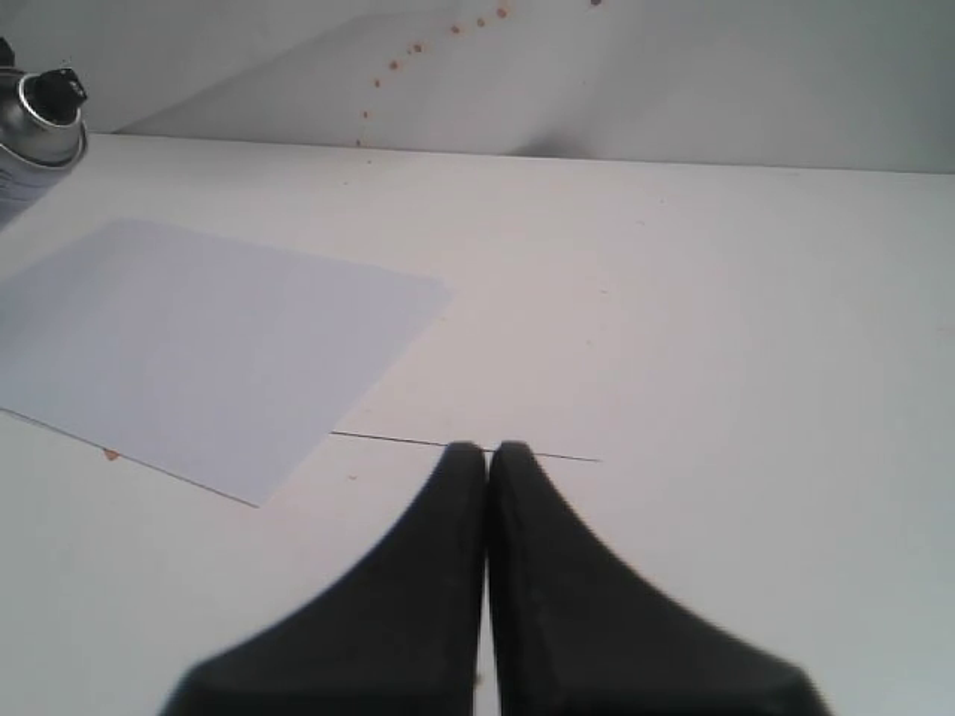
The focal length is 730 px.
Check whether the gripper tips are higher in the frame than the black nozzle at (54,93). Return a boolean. false
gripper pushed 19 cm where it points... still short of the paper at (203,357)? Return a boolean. true
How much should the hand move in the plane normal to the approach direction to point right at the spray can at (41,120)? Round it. left by 23 cm and up by 4 cm
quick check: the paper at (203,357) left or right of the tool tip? left
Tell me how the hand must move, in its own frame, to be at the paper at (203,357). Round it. left by 16 cm, down by 10 cm and forward by 31 cm
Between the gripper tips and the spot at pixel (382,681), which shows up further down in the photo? the spot at pixel (382,681)
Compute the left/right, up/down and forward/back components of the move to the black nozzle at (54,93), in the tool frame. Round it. left by 22 cm, up by 5 cm and forward by 32 cm
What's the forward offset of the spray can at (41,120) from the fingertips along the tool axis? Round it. 30 cm
